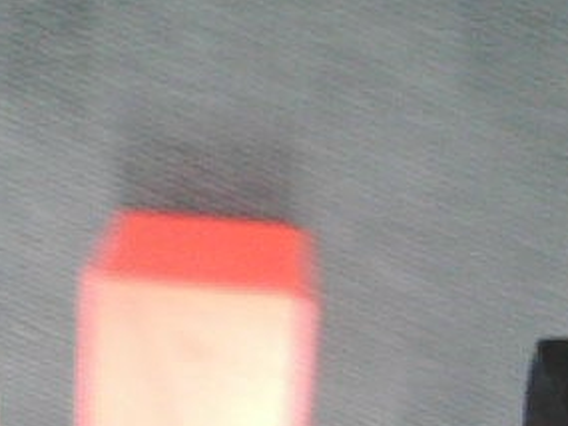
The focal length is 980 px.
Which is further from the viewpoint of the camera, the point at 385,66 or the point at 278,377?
the point at 385,66

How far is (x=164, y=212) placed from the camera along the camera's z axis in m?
0.179

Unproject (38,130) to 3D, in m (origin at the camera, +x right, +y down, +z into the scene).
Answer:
(-0.044, -0.015, 0.174)

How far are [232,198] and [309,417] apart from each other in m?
0.046

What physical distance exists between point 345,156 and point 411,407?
0.051 meters

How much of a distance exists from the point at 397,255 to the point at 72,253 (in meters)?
0.060

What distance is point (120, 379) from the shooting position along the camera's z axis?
0.150 metres

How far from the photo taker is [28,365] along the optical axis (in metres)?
0.188

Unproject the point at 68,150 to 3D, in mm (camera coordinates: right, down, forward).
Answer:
(-39, -11, 176)

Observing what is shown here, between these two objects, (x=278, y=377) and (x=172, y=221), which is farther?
(x=172, y=221)

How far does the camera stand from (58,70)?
0.171 m

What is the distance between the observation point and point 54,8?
0.550ft

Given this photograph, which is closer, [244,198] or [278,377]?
[278,377]

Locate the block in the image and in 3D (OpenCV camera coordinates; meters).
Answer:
(198, 357), at (-0.013, 0.021, 0.148)

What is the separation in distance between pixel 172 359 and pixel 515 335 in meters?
0.072

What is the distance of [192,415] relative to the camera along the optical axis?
15.0cm

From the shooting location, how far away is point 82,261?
0.598 ft

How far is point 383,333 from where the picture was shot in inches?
7.39
